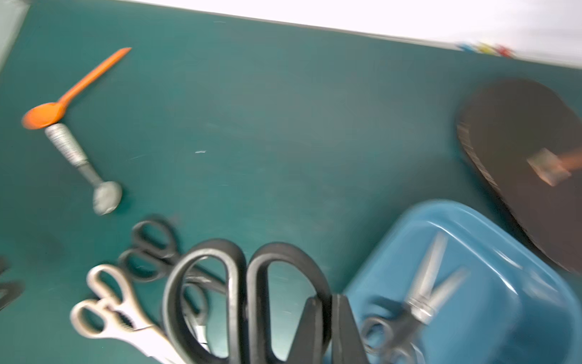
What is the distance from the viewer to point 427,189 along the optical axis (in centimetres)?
27.8

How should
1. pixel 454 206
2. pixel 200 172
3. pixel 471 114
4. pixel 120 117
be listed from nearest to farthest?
1. pixel 454 206
2. pixel 471 114
3. pixel 200 172
4. pixel 120 117

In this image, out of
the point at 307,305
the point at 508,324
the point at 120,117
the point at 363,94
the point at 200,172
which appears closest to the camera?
the point at 307,305

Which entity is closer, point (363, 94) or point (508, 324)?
point (508, 324)

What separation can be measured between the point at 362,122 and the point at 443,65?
132 millimetres

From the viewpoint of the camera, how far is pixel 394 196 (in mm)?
285

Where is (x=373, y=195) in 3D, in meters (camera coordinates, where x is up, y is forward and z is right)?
(-0.015, 0.291, 0.105)

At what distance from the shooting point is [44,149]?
16.70 inches

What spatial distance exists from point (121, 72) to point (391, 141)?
0.44 meters

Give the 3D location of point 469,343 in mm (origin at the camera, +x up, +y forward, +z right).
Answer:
(-158, 235, 187)

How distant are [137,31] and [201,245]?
47.8 cm

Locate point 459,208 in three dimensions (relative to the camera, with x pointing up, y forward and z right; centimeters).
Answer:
(-2.3, 20.3, 15.3)

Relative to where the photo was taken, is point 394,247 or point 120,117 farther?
point 120,117

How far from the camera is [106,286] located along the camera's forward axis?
0.35 meters

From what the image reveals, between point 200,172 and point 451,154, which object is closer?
point 451,154

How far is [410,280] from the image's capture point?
10.10 inches

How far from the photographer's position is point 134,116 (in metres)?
0.40

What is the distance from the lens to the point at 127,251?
35.2 centimetres

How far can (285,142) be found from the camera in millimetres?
333

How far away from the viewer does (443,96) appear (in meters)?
0.30

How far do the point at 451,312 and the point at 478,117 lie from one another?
0.21 meters

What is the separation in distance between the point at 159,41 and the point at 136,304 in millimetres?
374

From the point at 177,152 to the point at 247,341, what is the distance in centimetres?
32.6
